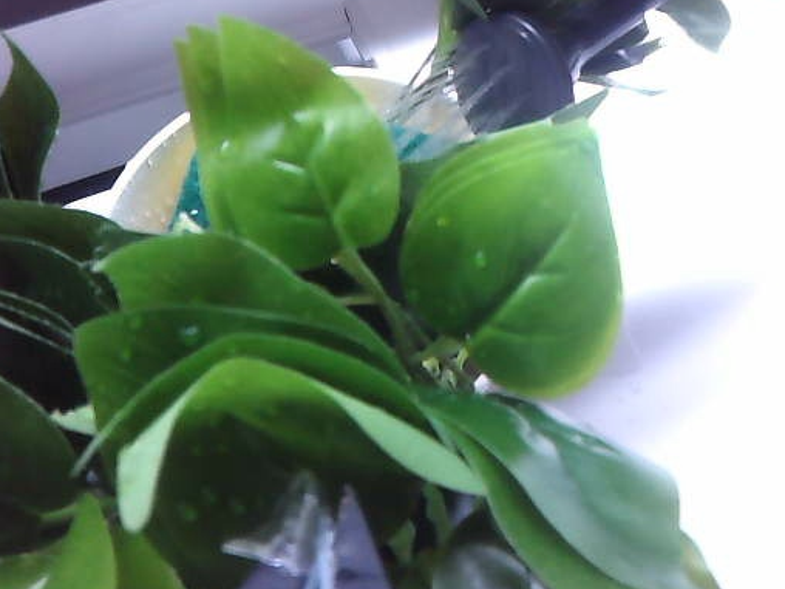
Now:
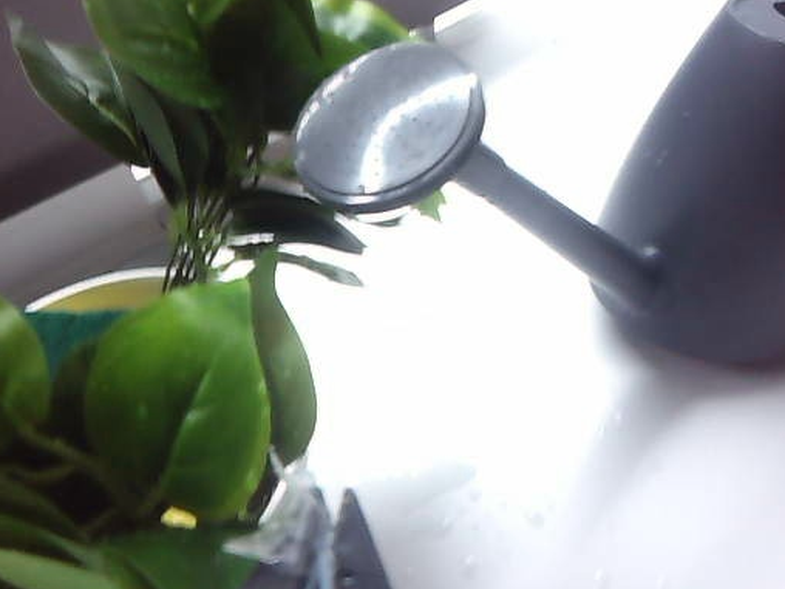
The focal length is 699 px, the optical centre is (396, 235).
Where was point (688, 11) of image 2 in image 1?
out of view
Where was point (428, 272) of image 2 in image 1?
[632, 134]
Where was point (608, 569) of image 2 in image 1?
[777, 493]
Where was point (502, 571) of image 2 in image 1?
[662, 464]
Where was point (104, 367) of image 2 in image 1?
[443, 196]
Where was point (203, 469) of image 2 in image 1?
[533, 341]
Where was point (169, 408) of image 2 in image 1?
[511, 263]
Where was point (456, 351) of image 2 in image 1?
[649, 228]
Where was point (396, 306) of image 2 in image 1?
hidden
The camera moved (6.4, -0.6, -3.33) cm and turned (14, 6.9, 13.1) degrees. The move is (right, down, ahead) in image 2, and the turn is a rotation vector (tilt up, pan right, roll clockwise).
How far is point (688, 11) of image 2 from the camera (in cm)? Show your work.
In image 1: out of view, so can't triangulate
Depth ≈ 69.3 cm
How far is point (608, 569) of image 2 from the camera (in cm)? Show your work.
In image 1: (777, 493)
Lens distortion: small
With the camera's turn undone = (777, 493) rotated by (-14, -6.9, -13.1) degrees = (778, 590)
Shift in x = 778 - 608 = 170 px
Pixels from centre = 778 - 396 = 382 px
Depth = (focal length × move right - pixels from centre × move ahead) / shift = (699 × 6.4 - 382 × (-3.33)) / 170 = (4473.6 - (-1272.06)) / 170 = 5745.66 / 170 = 33.8 cm
